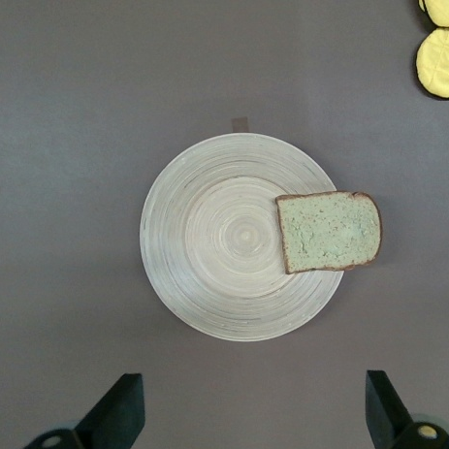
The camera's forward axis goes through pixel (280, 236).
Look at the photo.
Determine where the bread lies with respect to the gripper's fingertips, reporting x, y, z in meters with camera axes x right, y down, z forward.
(0.082, -0.071, 0.361)
